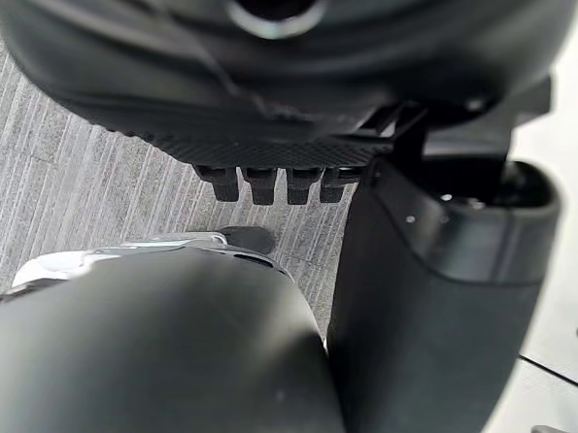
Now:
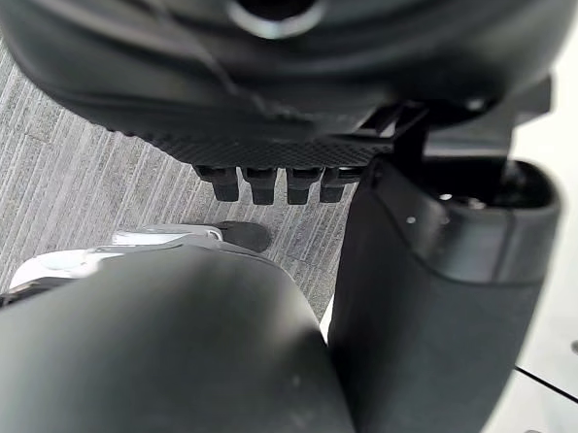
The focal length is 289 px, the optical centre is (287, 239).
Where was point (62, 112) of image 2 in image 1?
[65, 132]
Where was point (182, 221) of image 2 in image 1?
[185, 230]
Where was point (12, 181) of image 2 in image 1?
[21, 202]
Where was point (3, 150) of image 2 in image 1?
[11, 174]
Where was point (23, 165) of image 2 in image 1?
[31, 187]
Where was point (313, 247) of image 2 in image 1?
[318, 247]
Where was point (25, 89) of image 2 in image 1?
[28, 114]
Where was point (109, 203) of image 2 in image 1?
[114, 217]
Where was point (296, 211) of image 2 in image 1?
[299, 211]
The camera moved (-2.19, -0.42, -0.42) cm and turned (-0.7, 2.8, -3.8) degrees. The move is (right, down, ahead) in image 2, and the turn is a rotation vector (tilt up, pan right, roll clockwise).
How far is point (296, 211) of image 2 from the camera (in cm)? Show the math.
Match in image 1: (299, 211)
Lens distortion: small
With the camera's turn undone = (299, 211) rotated by (0.7, -2.8, 3.8) degrees = (287, 208)
Disparity in x = 287 - 296 = -9 px, too small to triangulate
Depth ~ 61.8 cm
